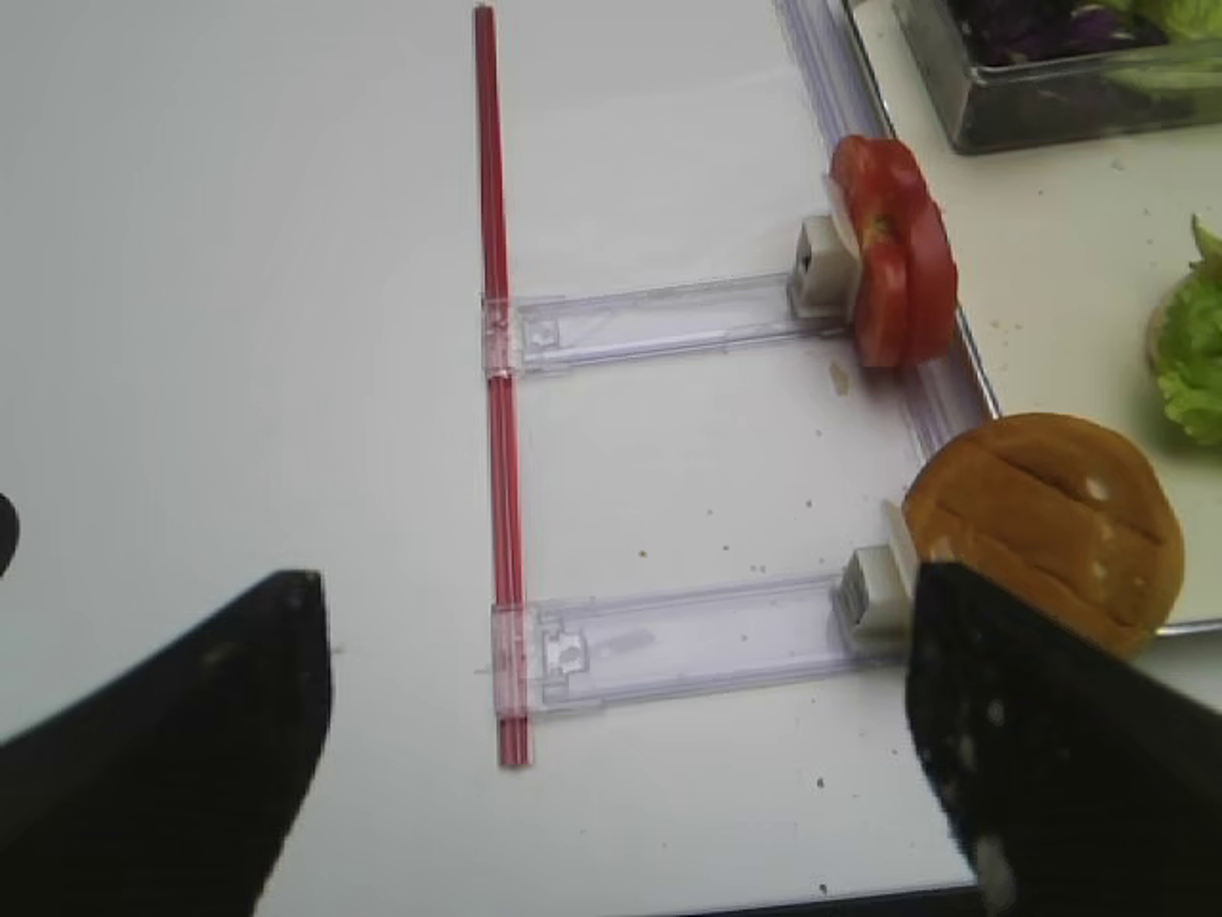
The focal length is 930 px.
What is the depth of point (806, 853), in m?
0.293
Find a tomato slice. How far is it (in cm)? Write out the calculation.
Pixel: (881, 314)
Opposite edges: (881, 239), (881, 367)
Apparent size = 367 - 239 = 128 px
Real size ≈ 4.7 cm
Distance from the camera = focal length * real size / apparent size = 930 * 4.7 / 128 = 34.1 cm
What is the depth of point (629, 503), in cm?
35.9
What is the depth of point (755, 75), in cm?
47.6
